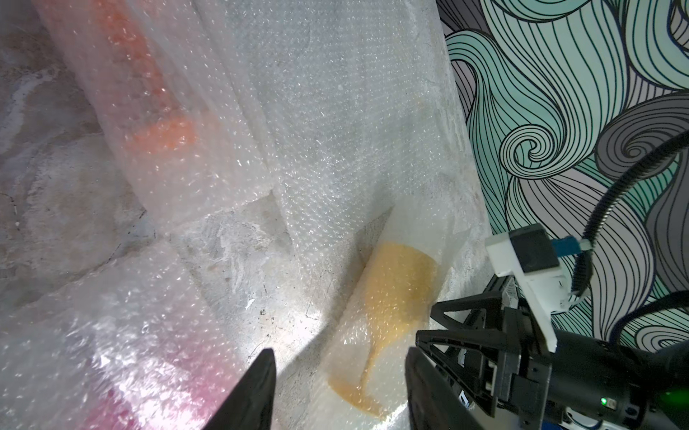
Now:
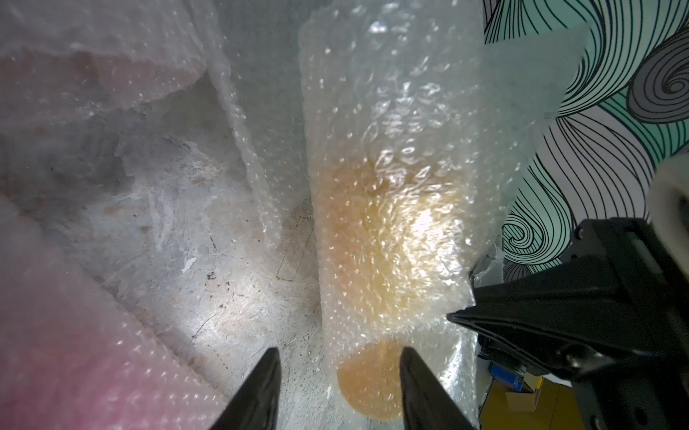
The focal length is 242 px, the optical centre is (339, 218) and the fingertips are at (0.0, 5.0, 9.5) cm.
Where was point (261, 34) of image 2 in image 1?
[299, 159]
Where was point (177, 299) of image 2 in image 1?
[241, 328]
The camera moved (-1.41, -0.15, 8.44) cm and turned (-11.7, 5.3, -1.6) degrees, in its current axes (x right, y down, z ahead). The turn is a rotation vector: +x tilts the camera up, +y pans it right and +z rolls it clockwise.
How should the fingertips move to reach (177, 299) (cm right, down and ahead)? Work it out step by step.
Same point in image 1: (241, 328)
Lens distortion: small
Without the rotation = (241, 328) rotated by (11.7, -5.3, 1.6) degrees = (219, 273)
Disparity in x = 219 - 177 = 42 px
Pixels from centre = 219 - 339 = -120 px
Depth = (focal length * move right - pixels from centre * move ahead) / disparity = (242 * (-1.41) - (-120) * 8.44) / 42 = (-341.22 - (-1012.8)) / 42 = 671.58 / 42 = 16.0 cm
Right of the camera ~ -10.8 cm
Down from the camera ~ 5.0 cm
From the fingertips = (right, down, depth) - fingertips = (-10.8, 5.0, 16.0) - (0.0, 5.0, 9.5) = (-10.8, 0.0, 6.5) cm
Is that point where the fingertips would close? no
